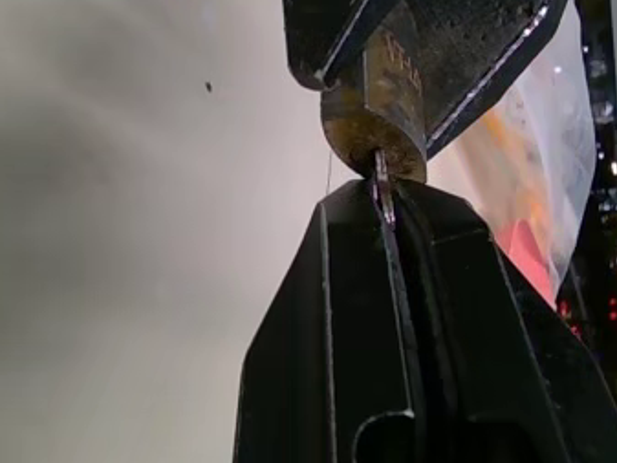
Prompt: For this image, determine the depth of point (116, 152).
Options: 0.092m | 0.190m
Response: 0.190m

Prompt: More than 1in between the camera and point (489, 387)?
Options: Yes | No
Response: Yes

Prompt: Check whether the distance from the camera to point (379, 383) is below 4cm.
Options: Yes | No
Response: No

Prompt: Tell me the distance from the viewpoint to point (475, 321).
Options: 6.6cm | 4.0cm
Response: 6.6cm

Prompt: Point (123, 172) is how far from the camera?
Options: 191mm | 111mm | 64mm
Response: 191mm

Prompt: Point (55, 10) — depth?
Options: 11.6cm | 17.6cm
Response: 17.6cm

